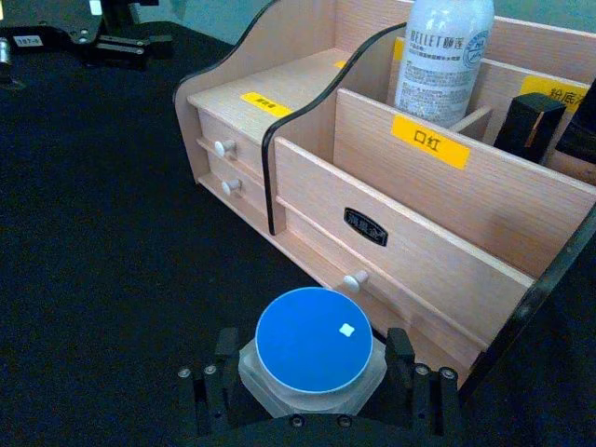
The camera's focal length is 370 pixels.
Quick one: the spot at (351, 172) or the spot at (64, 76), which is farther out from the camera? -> the spot at (64, 76)
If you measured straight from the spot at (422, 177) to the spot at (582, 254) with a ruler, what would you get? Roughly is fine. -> 15 cm
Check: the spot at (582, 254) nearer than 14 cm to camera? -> nope
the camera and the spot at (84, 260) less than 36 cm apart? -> yep
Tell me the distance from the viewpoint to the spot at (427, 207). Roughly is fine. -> 23 cm
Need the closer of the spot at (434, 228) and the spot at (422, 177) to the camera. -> the spot at (434, 228)
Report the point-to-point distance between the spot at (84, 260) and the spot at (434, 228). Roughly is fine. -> 25 cm
